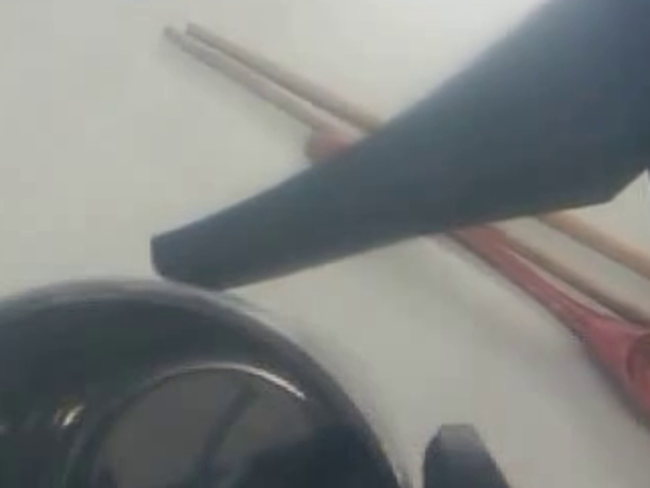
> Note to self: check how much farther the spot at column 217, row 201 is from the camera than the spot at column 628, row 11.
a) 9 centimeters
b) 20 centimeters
b
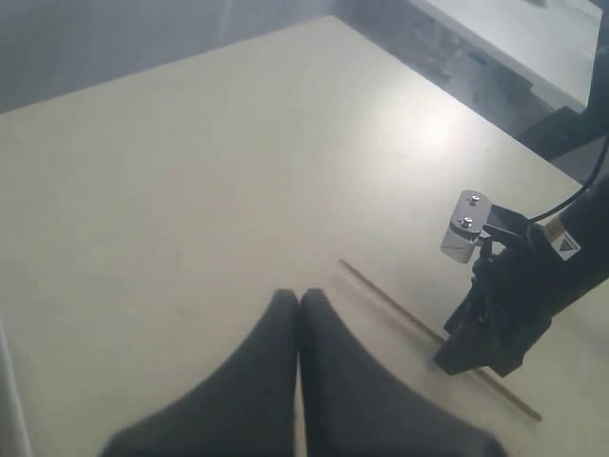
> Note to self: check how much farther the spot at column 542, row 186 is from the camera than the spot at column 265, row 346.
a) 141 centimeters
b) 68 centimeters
b
